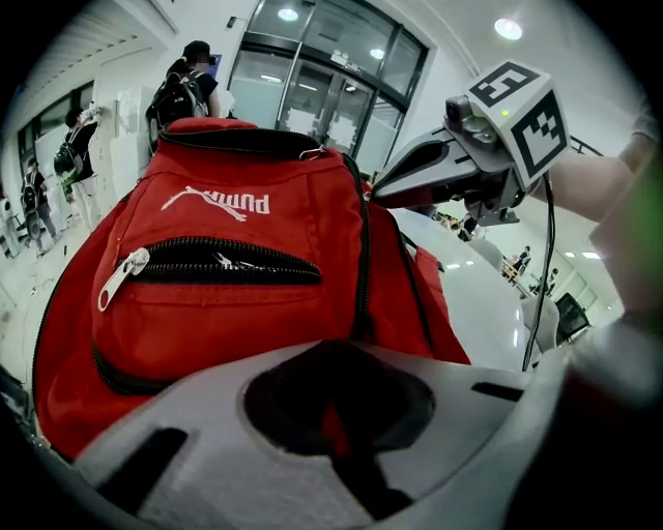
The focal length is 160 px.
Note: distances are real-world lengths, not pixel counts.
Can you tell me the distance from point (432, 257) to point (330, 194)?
26.6cm

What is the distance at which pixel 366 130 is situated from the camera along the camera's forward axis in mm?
2639

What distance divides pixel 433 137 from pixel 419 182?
0.069 metres

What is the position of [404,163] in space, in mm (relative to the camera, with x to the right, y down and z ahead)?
(77, -107, 139)

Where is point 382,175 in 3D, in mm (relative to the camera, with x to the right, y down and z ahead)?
(57, -98, 155)

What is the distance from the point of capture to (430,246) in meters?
0.384

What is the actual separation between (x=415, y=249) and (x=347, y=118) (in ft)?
11.279

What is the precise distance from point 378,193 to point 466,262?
46.9 centimetres

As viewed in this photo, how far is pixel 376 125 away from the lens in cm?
262.3

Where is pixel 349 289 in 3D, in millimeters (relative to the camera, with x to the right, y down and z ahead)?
(15, 20, 125)

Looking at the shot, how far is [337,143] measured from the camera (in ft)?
8.639

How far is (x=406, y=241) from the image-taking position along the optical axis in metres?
0.324

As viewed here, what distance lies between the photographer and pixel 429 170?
0.381 ft

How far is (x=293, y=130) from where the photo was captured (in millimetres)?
2217

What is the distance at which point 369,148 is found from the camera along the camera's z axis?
115.79 inches

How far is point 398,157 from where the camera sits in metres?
0.146
